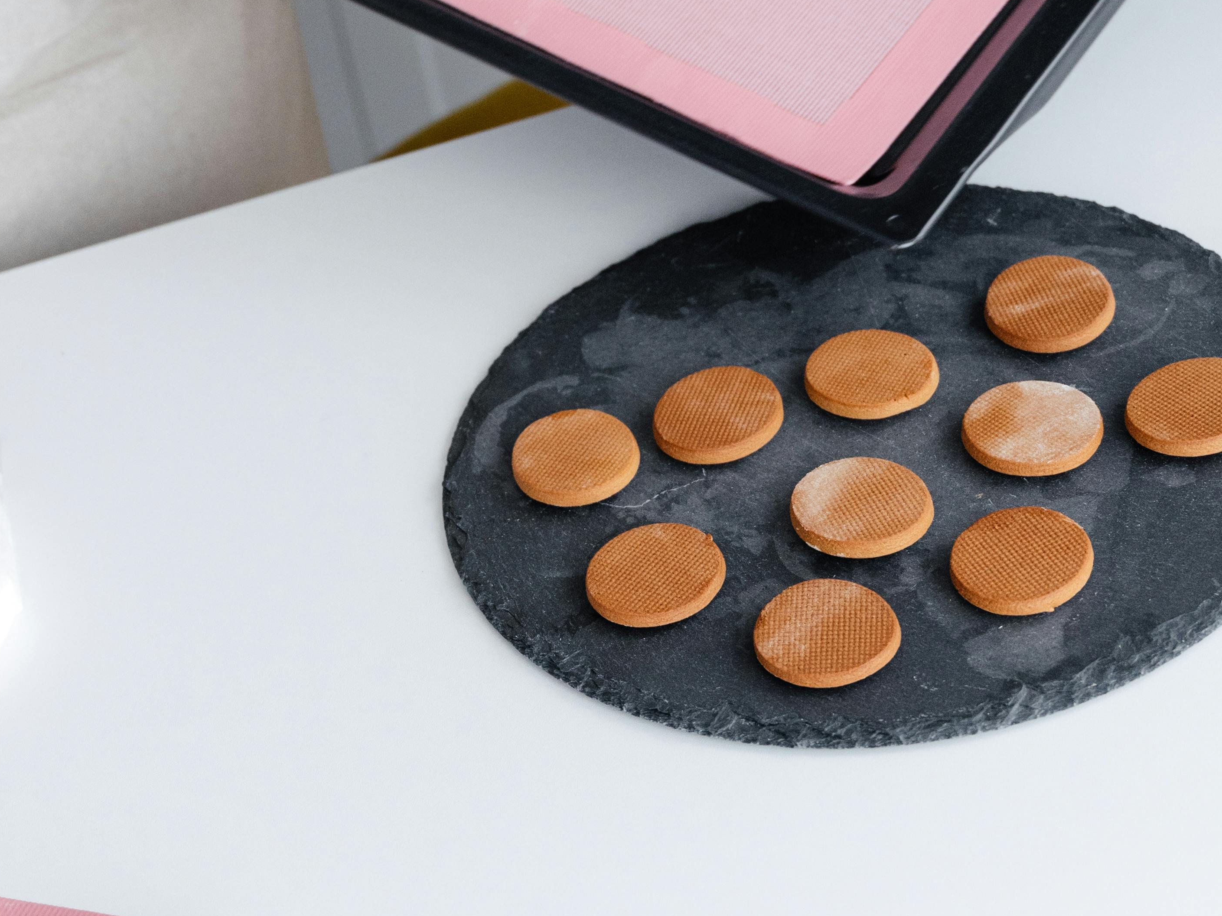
For a 0.95 inches opening, is the embossed round cookie @ x=1020, y=560 narrow enough? Write 1 for yes and 0 for no.
Answer:
0
What's the z-distance of the embossed round cookie @ x=1020, y=560 from the camera? Round it.
Answer:
~37 inches
